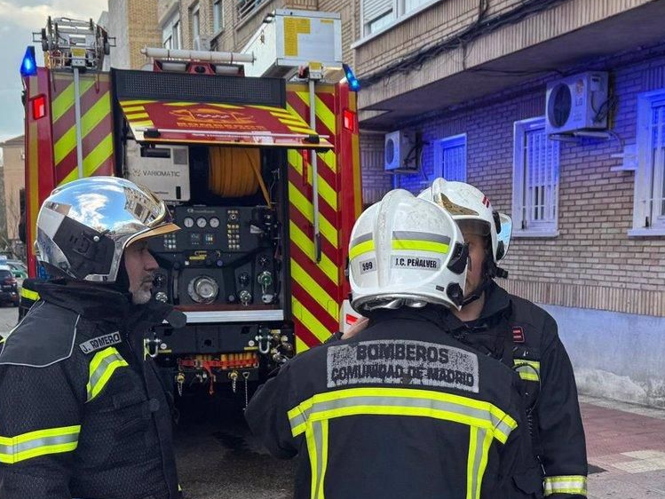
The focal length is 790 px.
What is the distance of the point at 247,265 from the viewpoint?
21.4 feet

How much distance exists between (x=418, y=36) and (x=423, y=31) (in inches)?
5.6

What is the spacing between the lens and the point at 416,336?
1.85 meters

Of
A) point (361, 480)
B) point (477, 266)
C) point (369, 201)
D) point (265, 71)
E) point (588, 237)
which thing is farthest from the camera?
point (369, 201)

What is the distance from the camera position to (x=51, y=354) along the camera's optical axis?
6.66 feet

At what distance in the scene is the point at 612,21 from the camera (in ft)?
23.6

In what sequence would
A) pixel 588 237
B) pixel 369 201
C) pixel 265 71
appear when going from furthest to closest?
pixel 369 201 → pixel 588 237 → pixel 265 71

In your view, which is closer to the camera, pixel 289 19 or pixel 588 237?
pixel 289 19

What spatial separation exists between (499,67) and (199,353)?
529 centimetres

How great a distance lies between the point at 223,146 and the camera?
20.4 ft

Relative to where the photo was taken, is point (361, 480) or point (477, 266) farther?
point (477, 266)

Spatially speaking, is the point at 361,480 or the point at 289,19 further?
the point at 289,19

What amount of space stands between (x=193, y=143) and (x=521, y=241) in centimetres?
618

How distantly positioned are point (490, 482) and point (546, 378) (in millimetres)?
725

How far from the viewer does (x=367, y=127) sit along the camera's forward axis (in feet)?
46.5

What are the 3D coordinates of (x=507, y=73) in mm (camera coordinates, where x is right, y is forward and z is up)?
(2160, 9573, 2174)

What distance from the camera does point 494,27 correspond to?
28.6ft

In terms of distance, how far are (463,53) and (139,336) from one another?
310 inches

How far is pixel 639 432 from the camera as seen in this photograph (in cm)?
706

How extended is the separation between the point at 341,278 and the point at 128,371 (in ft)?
13.7

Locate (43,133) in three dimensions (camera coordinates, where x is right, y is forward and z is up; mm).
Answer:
(-2093, 5785, 845)

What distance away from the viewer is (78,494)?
2.13m

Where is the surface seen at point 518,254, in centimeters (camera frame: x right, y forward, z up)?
(250, 1048, -6)
